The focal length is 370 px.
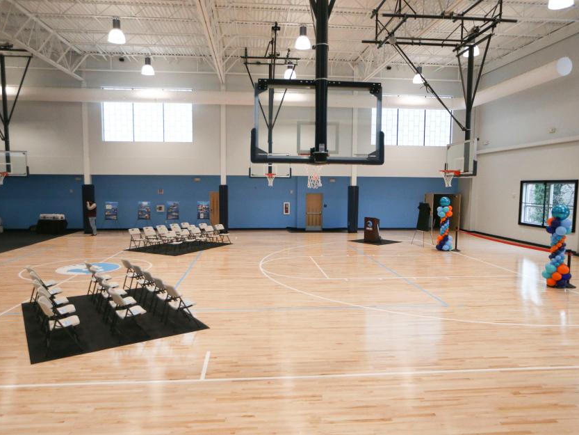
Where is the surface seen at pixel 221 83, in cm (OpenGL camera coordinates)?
(-343, 668, -1840)

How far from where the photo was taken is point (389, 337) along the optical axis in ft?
20.3

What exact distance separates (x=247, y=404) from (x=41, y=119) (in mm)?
19080

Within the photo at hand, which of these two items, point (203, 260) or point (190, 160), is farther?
point (190, 160)

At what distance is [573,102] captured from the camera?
1399 cm

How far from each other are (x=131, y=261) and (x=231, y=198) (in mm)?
8702

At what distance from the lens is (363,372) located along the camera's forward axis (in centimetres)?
501

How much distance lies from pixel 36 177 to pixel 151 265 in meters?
11.8

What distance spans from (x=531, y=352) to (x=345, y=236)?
1298 cm

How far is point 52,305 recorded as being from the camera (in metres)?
6.36

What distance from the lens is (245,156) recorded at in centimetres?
1908

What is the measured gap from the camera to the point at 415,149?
19669mm

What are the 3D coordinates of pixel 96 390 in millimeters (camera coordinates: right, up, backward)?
(-2329, -2092, -4378)

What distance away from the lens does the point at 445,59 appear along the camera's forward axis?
1814cm

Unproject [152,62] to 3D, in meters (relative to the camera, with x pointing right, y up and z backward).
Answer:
(-6.72, 7.56, -17.86)

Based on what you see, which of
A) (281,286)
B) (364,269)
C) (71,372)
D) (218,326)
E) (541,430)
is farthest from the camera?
(364,269)

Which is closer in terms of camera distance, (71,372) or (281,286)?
(71,372)

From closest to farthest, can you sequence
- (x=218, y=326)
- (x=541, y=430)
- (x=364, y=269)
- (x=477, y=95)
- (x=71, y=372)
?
(x=541, y=430) < (x=71, y=372) < (x=218, y=326) < (x=364, y=269) < (x=477, y=95)

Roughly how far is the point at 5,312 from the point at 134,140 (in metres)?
13.0

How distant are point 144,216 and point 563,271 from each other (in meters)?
17.5

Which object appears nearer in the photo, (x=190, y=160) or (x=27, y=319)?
(x=27, y=319)

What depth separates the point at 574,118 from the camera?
45.7 feet

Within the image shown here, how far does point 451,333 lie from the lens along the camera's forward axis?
6419 millimetres
